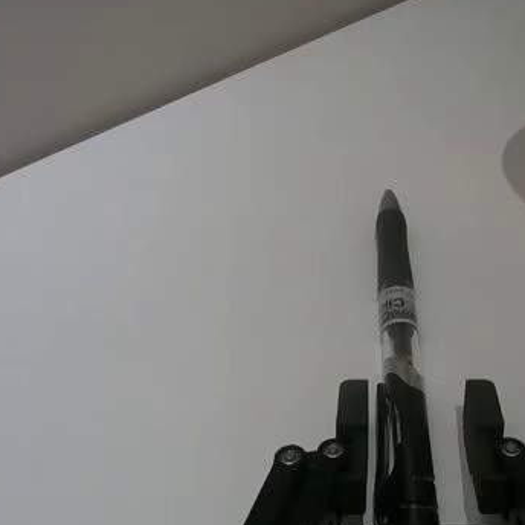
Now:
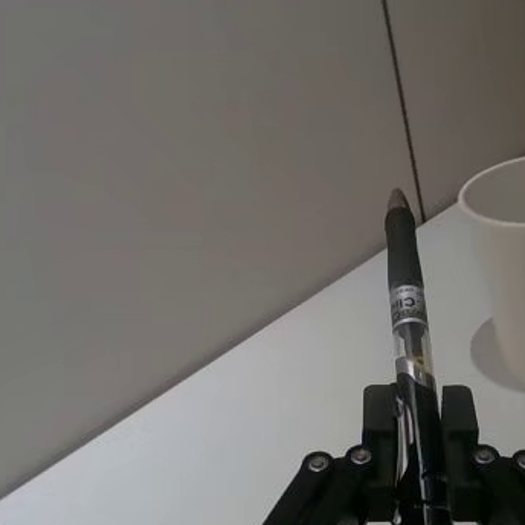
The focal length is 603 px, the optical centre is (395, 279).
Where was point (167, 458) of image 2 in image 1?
[47, 255]
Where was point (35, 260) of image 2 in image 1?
out of view
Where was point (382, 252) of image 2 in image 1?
[374, 18]
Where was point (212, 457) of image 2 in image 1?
[119, 262]
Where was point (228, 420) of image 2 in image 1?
[145, 212]
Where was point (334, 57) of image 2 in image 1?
out of view
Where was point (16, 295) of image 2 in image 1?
out of view
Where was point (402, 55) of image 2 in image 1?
out of view
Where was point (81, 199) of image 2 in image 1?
out of view
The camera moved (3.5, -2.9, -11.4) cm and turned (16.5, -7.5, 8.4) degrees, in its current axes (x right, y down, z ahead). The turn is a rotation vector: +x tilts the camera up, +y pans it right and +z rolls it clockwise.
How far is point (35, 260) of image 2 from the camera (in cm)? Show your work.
In image 1: out of view, so can't triangulate
Depth ≈ 33.1 cm
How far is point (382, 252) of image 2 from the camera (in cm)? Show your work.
In image 1: (374, 18)
Lens distortion: small
Corrected for the turn = (374, 18) rotated by (-16.5, 7.5, -8.4) degrees = (429, 205)
Disparity in x = 429 - 382 = 47 px
Pixels from centre = 429 - 395 = 34 px
Depth = (focal length * move right - pixels from centre * move ahead) / disparity = (603 * 3.5 - 34 * (-11.4)) / 47 = (2110.5 - (-387.6)) / 47 = 2498.1 / 47 = 53.2 cm
